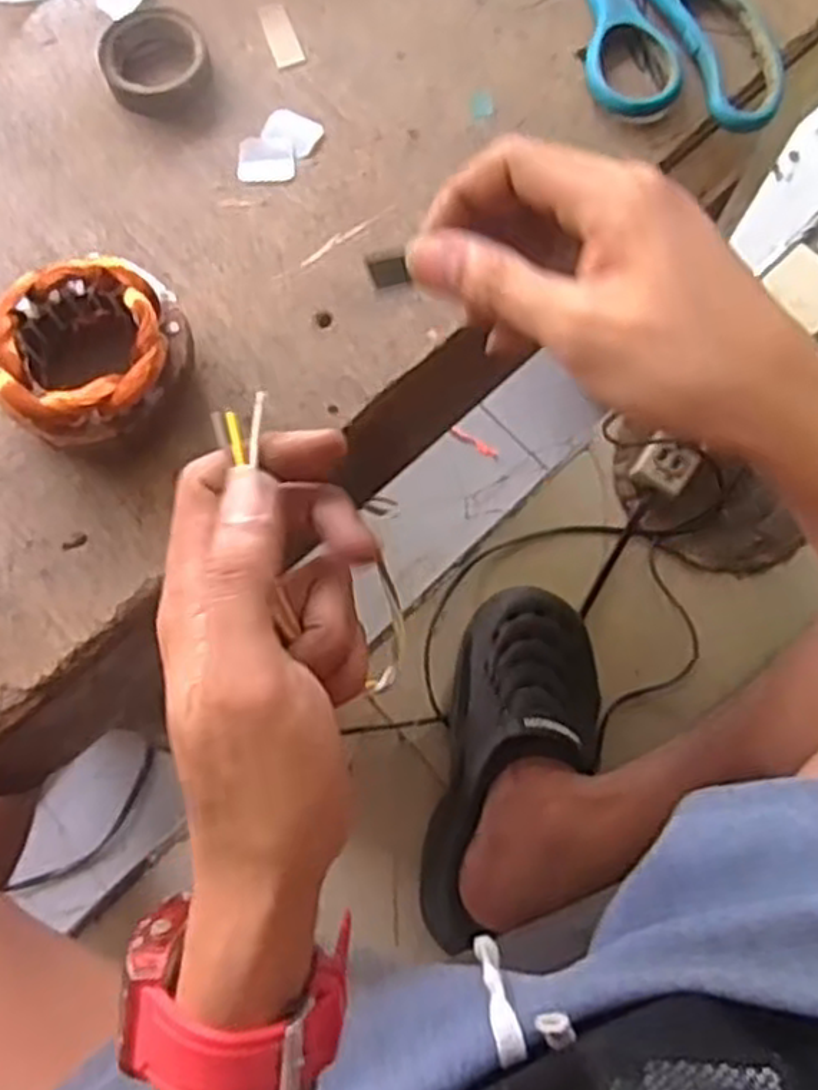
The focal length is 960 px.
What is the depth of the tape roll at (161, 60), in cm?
42.7
